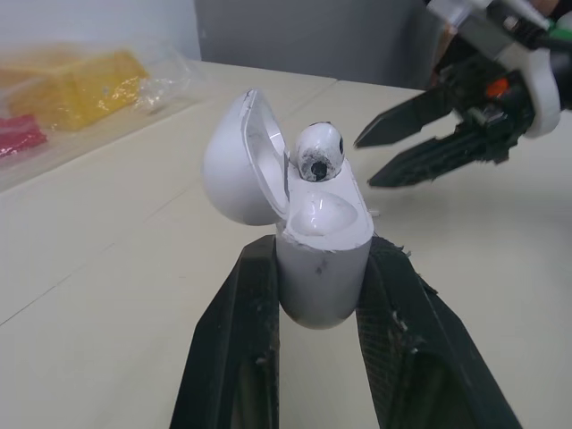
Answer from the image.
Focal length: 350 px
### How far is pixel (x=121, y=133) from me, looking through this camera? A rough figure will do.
~45 cm.

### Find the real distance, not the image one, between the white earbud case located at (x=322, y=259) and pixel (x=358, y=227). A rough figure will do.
~1 cm.

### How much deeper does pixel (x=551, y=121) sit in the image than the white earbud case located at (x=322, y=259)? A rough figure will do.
~12 cm.

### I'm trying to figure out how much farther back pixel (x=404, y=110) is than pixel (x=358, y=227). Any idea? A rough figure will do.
~17 cm.

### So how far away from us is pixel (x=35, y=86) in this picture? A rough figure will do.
~40 cm.

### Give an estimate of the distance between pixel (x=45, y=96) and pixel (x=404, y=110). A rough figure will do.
~40 cm.

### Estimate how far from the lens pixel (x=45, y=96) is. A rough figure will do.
~40 cm.

